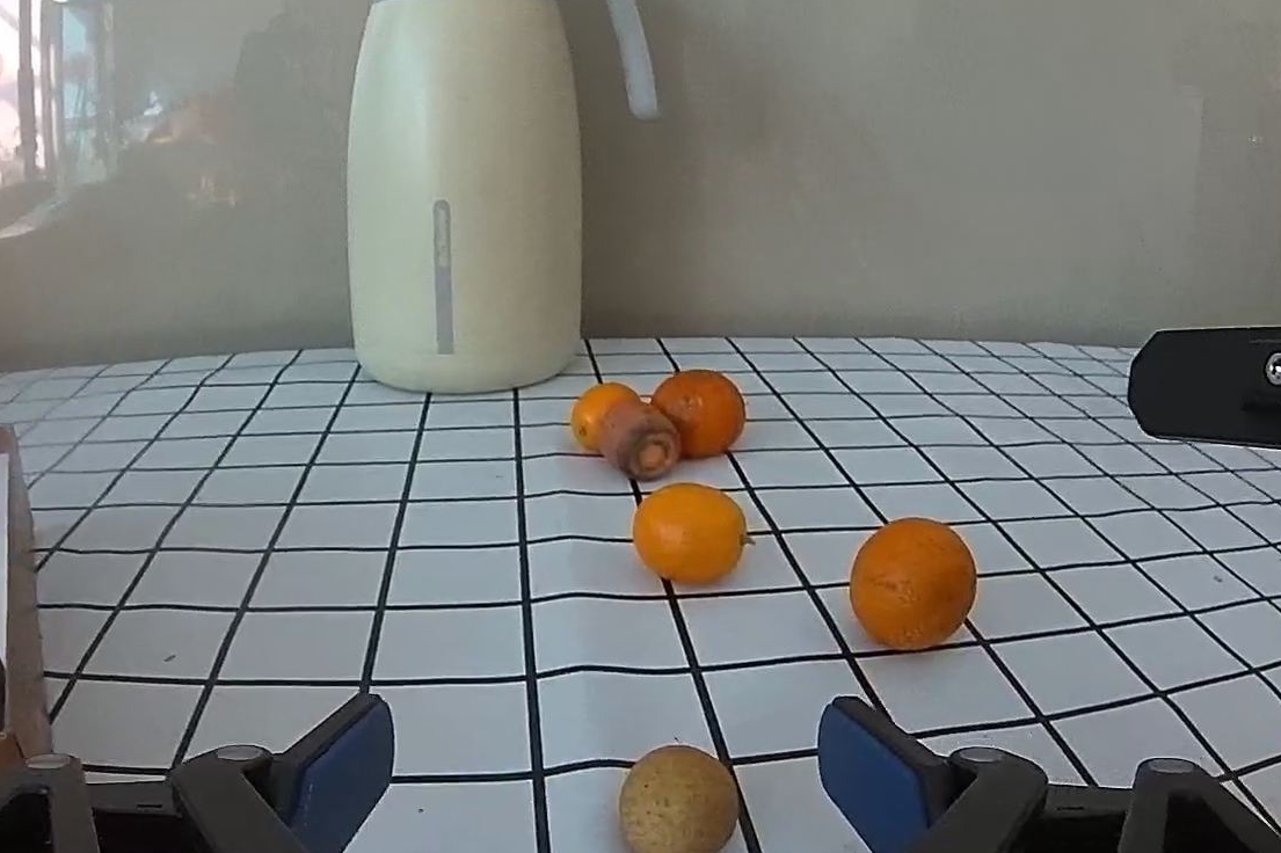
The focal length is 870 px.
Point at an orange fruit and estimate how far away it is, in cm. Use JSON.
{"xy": [912, 571], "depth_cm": 23.8}
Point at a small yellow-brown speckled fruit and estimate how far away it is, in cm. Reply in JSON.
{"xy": [675, 796], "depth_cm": 17.2}
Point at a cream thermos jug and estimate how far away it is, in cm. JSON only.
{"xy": [463, 180], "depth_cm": 41.3}
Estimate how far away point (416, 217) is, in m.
0.418
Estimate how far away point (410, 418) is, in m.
0.429
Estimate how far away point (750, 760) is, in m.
0.211
